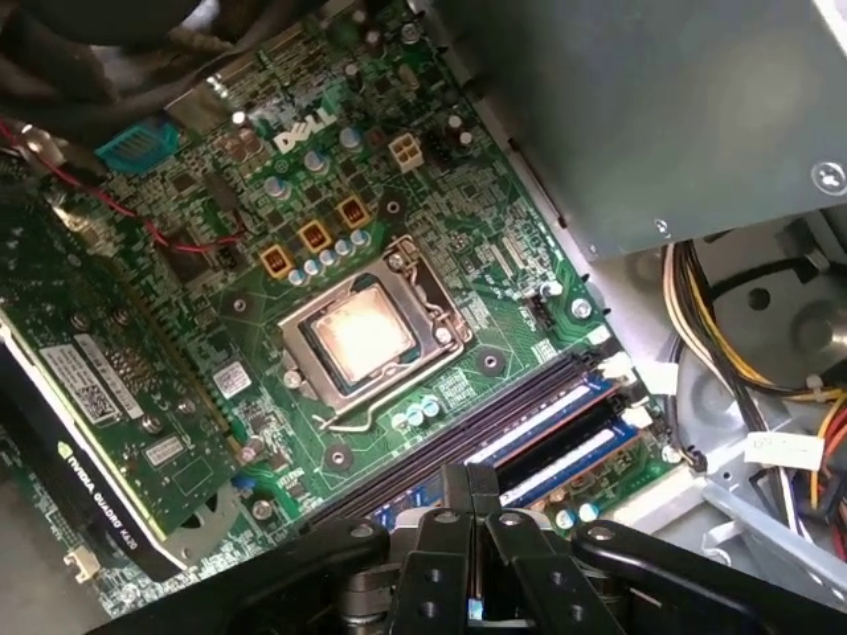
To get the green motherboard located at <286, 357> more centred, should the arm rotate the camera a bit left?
yes
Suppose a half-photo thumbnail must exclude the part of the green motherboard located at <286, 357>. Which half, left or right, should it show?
right
